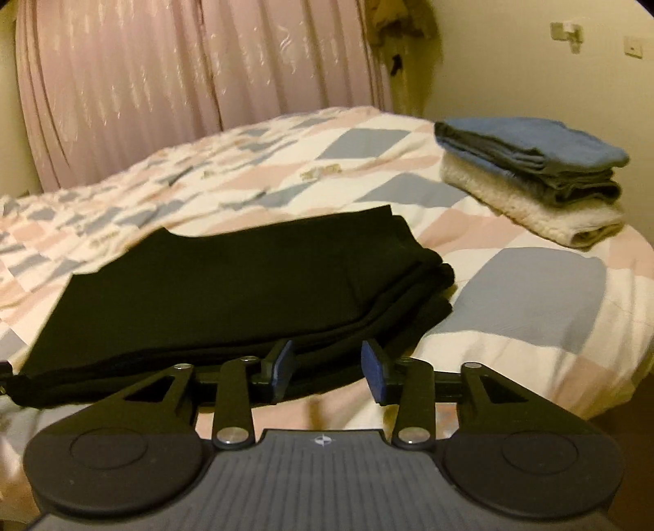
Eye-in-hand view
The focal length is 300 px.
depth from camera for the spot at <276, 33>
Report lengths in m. I'd say 1.411 m.
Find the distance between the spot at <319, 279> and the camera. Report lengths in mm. 235 mm.
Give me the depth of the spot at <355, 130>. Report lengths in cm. Approximately 64.4 cm.
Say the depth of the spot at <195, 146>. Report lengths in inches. It's about 42.8 in away.
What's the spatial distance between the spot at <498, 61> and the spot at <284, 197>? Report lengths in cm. Straight line: 153.9 cm.
